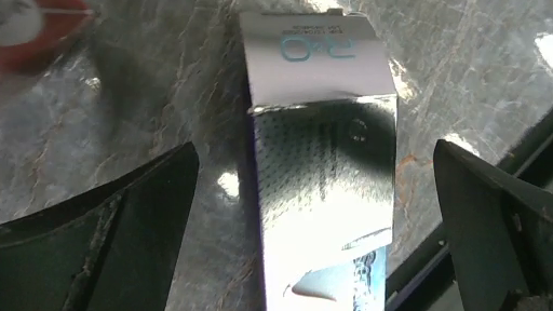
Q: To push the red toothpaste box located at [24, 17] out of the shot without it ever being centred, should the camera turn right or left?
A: right
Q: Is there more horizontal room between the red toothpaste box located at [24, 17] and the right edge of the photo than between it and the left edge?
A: yes
